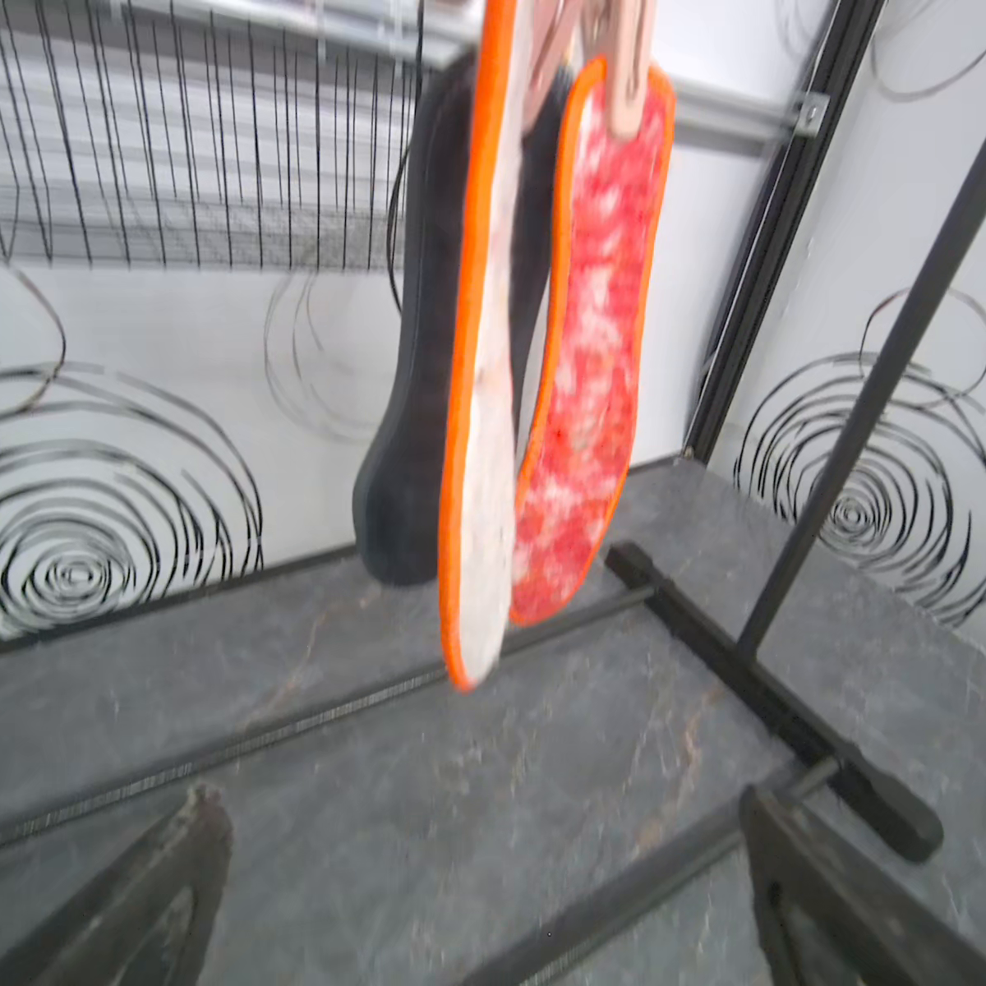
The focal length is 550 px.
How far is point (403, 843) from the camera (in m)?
0.341
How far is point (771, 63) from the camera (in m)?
0.568
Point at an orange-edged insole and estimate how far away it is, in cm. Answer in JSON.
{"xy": [611, 172], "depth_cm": 19.4}
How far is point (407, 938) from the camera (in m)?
0.303
